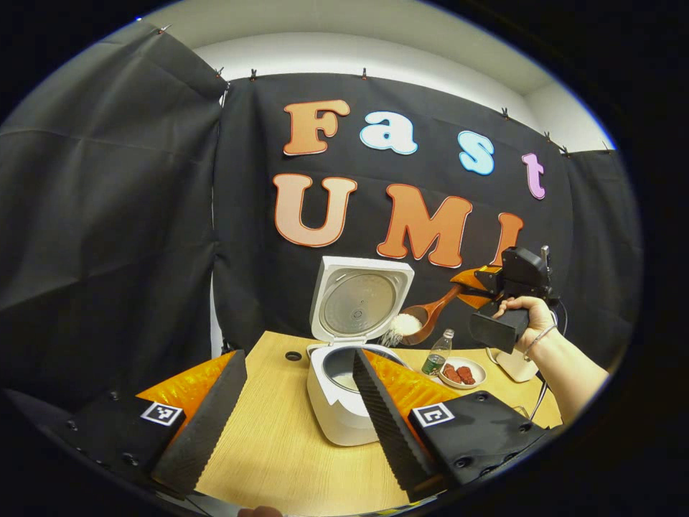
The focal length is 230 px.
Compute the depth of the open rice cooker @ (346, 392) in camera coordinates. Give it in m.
0.37 m from the camera.

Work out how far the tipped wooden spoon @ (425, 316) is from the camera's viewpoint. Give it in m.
0.38 m.

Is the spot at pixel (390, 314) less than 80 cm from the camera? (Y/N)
Y

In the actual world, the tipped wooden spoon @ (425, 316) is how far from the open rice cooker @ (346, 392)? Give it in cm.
Around 22 cm, point to point.

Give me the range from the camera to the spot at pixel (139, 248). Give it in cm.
Estimated at 48 cm.

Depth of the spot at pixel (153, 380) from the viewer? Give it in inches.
About 19 in from the camera.

